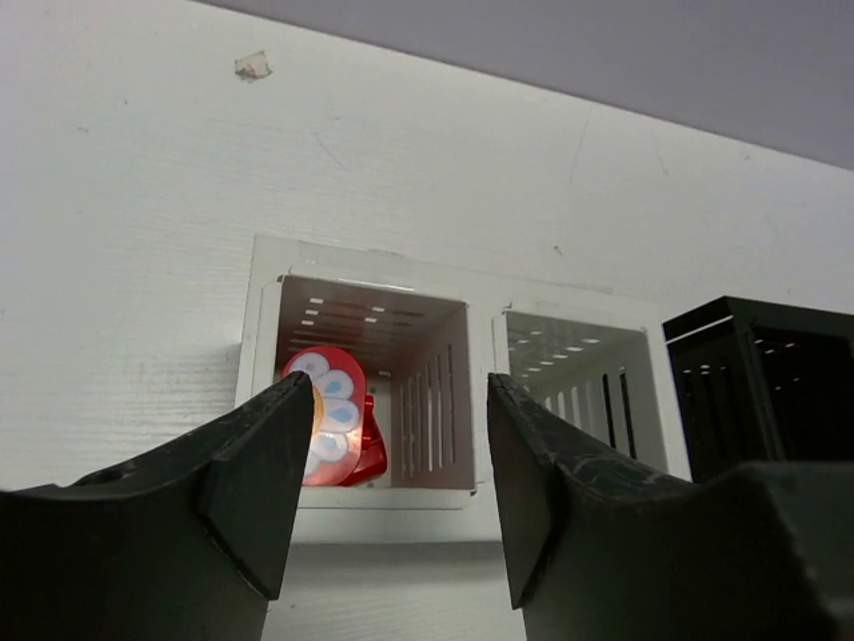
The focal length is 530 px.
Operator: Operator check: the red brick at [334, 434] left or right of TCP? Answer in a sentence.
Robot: Pretty sure it's left.
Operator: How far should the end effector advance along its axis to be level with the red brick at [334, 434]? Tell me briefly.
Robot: 2.4 cm forward.
